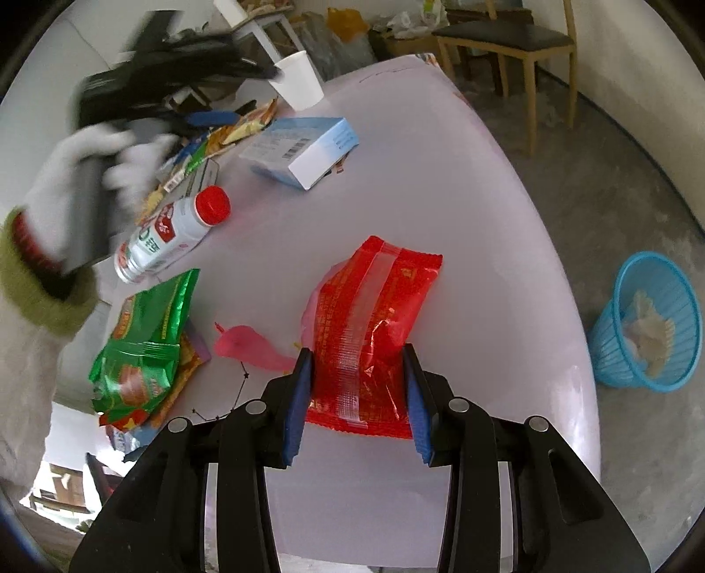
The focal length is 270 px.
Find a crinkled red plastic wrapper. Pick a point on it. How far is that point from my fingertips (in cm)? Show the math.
Where the fingertips would meet: at (362, 365), depth ≈ 12.9 cm
Crinkled red plastic wrapper: at (370, 303), depth ≈ 12.4 cm
Ahead = object depth − fingertip depth = 12.4 − 12.9 = -0.5 cm
Right of the fingertips ≈ 0.4 cm
Down from the fingertips ≈ -3.0 cm
Distance = √(ahead² + right² + down²) = √((-0.5)² + 0.4² + (-3.0)²) = 3.1 cm
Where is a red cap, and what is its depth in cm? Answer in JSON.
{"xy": [211, 202], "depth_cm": 22.5}
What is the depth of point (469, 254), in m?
0.137
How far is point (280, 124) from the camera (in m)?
0.249
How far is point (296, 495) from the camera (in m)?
0.111
